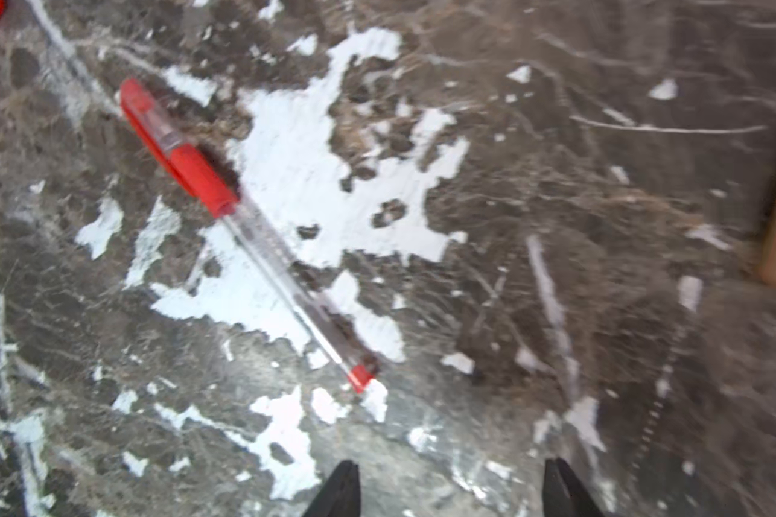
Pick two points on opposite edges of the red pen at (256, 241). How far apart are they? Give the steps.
True span: about 14.8 cm
Edge pixels: (122, 84), (372, 376)
Span in the image = sqrt((372 - 122)^2 + (376 - 84)^2) = 384 px
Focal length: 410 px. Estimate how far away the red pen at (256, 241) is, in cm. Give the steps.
Depth = focal length * true span / span in the image = 410 * 14.8 / 384 = 15.8 cm
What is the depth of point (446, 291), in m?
0.15
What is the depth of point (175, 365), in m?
0.16
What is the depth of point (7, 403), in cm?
17.2
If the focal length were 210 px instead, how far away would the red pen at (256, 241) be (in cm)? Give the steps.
Depth = focal length * true span / span in the image = 210 * 14.8 / 384 = 8.1 cm
